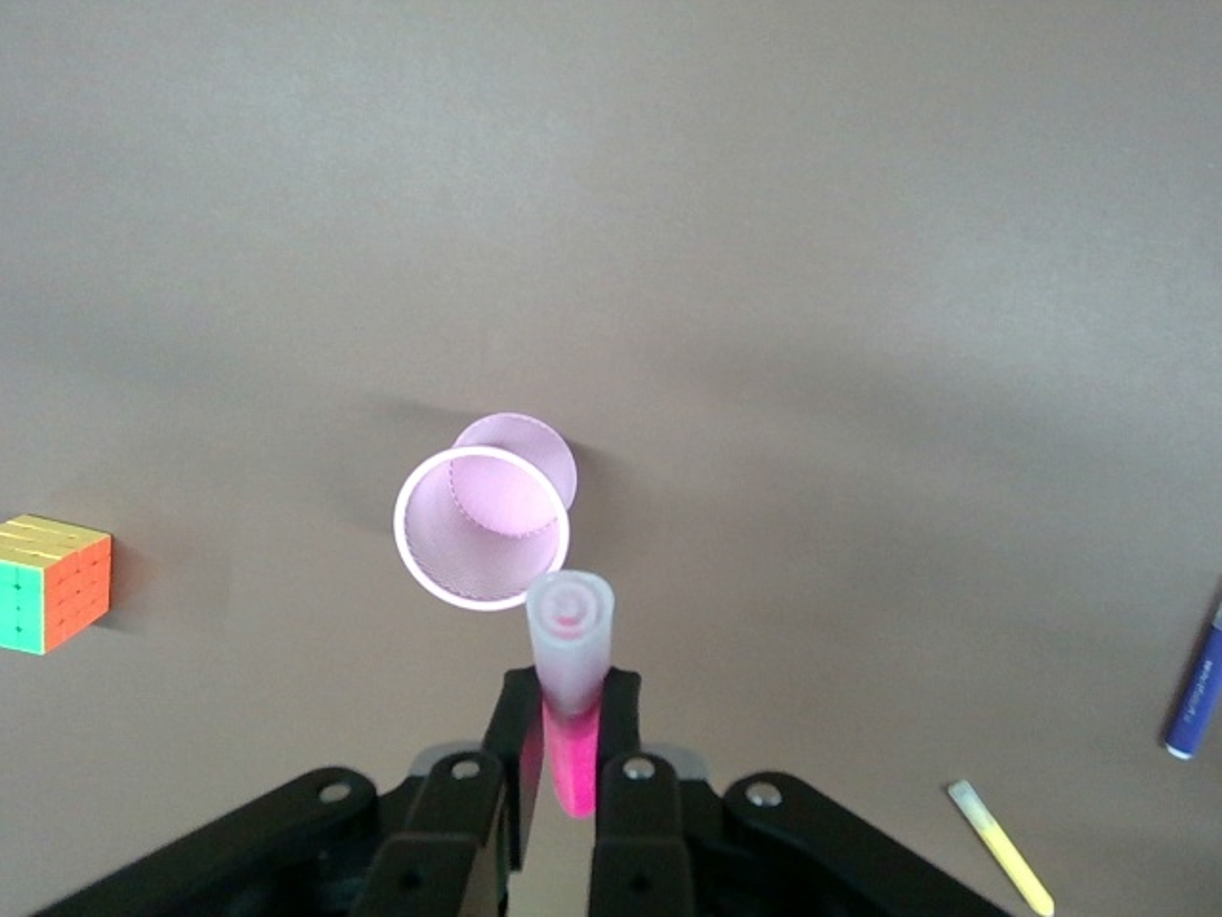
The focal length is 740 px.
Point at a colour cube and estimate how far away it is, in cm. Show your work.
Position in the image: (54, 583)
Edge pixels: (56, 522), (56, 646)
Span in pixels = 646 - 522 = 124 px
Real span ≈ 8.1 cm
Distance = focal length × real span / span in pixels = 740 × 8.1 / 124 = 48.3 cm
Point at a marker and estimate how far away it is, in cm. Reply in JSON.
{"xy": [569, 660], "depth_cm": 14.3}
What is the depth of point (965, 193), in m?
0.42
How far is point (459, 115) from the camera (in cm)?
41.5
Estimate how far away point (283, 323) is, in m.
0.45
